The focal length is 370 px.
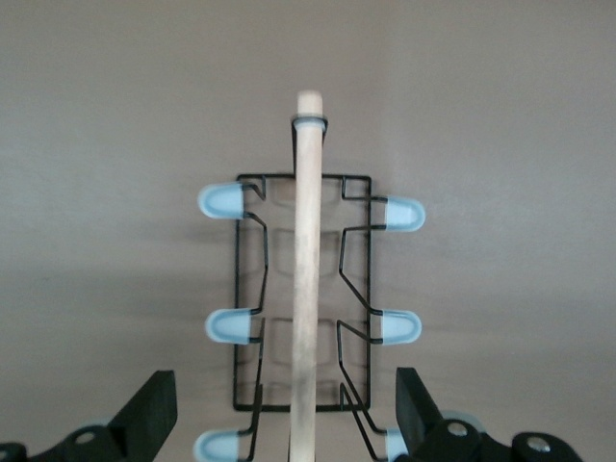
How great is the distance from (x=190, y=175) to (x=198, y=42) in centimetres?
13.4

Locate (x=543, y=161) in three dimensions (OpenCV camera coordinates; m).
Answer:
(0.239, -0.076, 0.380)

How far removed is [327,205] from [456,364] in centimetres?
20.5

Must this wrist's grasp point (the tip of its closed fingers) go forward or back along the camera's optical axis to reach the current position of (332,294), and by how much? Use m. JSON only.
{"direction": "forward", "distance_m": 0.204}

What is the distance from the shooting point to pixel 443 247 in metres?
0.374

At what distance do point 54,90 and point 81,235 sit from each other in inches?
5.70

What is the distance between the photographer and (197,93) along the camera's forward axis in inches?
14.51

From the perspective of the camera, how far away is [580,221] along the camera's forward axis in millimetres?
380

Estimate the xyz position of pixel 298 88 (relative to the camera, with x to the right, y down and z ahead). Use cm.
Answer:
(-1.2, -14.7, 37.2)

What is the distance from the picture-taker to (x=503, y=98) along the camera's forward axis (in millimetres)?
380

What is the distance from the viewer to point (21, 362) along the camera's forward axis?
35.5 cm

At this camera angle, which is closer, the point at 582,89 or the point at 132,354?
the point at 132,354

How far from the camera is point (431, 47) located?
1.242 ft

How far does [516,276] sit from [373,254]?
14.8 centimetres

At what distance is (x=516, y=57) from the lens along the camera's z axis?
38.2 cm

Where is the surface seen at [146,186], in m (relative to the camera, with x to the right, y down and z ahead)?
(-0.161, -0.048, 0.364)

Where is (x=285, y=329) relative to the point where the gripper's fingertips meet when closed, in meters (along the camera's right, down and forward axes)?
(-0.015, 0.030, 0.202)

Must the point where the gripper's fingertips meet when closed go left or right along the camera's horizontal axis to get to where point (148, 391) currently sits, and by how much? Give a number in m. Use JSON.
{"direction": "left", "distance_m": 0.047}

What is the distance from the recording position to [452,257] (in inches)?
14.73

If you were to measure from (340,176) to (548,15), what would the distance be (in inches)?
10.86

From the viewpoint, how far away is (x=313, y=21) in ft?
1.229

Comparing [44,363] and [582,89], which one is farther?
[582,89]

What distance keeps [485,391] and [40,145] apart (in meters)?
0.503

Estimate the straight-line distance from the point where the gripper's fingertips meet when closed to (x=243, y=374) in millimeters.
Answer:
219
